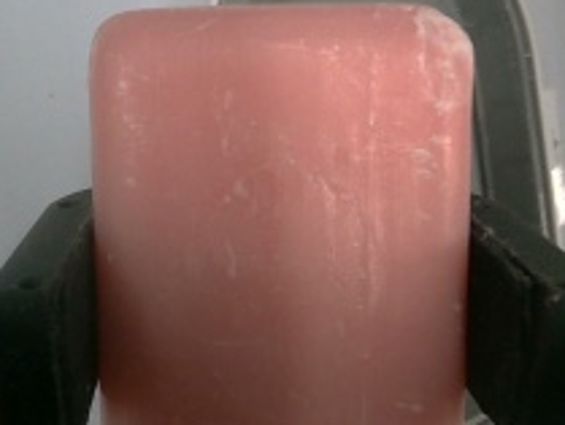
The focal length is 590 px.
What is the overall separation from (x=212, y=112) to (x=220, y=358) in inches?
1.28

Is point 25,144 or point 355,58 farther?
point 25,144

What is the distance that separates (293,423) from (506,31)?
111 mm

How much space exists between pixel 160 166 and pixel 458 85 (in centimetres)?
4.0

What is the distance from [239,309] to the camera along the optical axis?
3.06 inches

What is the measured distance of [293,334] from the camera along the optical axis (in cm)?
7.8

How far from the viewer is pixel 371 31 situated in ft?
0.247

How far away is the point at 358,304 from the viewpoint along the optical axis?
0.079 m

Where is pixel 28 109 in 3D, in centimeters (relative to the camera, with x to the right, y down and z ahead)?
(-7.6, -3.1, 16.8)

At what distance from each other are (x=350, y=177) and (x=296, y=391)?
0.029 m

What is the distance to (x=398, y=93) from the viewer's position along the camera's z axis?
2.99 inches

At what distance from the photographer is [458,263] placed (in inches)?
3.25

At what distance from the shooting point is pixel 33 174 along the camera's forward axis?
169 millimetres

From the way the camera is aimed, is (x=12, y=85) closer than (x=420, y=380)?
No

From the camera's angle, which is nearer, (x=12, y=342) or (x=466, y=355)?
(x=12, y=342)

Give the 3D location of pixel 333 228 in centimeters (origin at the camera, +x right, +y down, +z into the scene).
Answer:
(0.6, 0.2, 7.7)

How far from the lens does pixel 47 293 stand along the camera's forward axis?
0.211 feet
